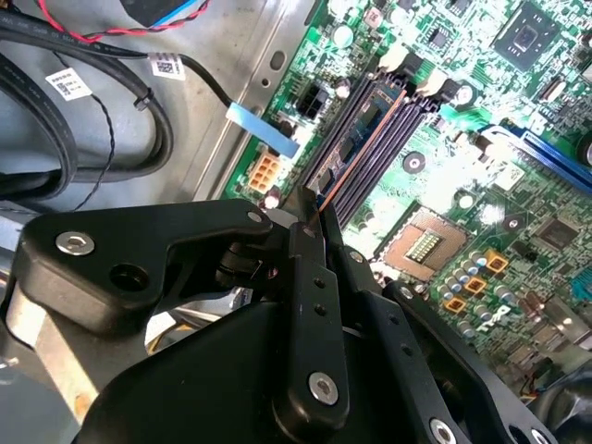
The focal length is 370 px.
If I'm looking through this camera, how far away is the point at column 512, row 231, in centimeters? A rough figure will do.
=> 22 cm
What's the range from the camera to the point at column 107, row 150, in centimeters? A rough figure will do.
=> 20 cm
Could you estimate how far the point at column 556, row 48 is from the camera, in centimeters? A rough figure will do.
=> 17 cm
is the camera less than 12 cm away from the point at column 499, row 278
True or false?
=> False
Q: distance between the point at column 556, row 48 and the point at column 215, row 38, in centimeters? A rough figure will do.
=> 16 cm
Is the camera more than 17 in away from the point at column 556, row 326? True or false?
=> False
